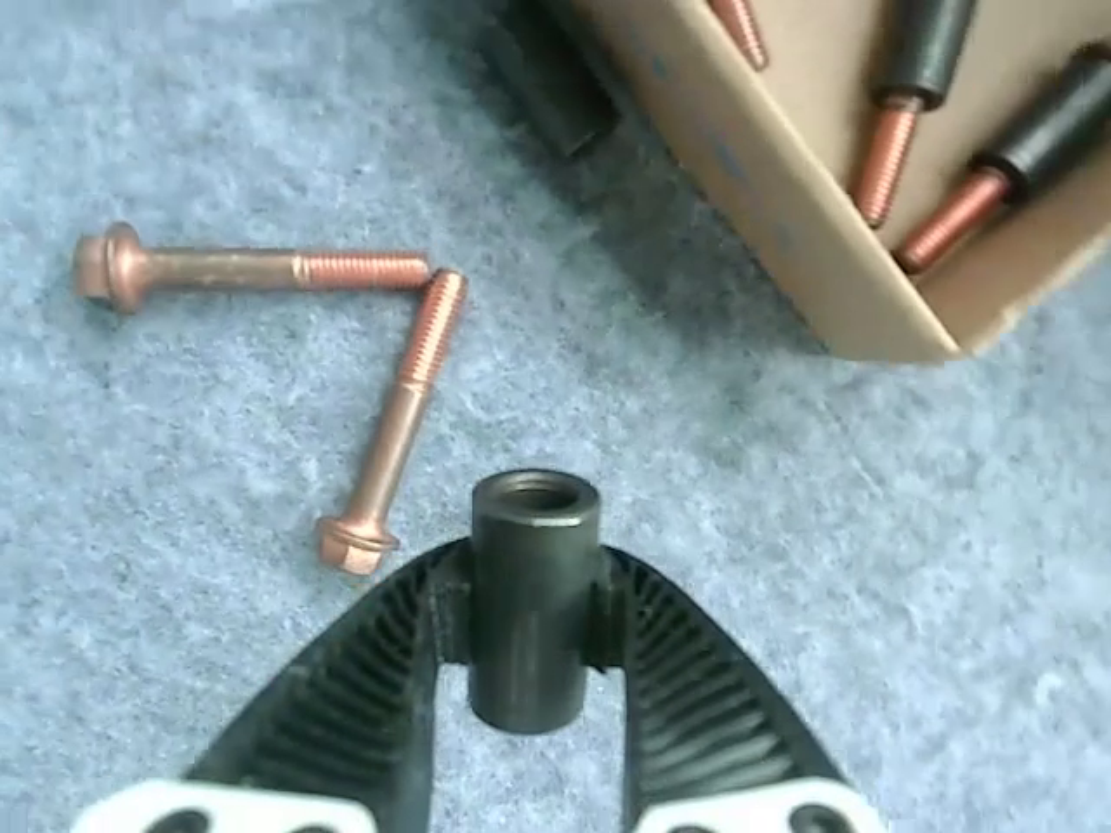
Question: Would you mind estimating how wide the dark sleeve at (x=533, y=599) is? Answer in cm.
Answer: about 1.9 cm

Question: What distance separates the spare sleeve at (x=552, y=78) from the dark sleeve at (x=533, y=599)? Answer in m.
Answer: about 0.125 m

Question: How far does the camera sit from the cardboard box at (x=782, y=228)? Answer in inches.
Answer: about 6.8 in

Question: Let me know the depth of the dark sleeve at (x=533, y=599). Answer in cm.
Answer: about 10.4 cm

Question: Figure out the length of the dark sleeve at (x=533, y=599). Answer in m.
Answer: about 0.038 m

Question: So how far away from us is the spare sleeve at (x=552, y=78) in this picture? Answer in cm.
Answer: about 17.7 cm

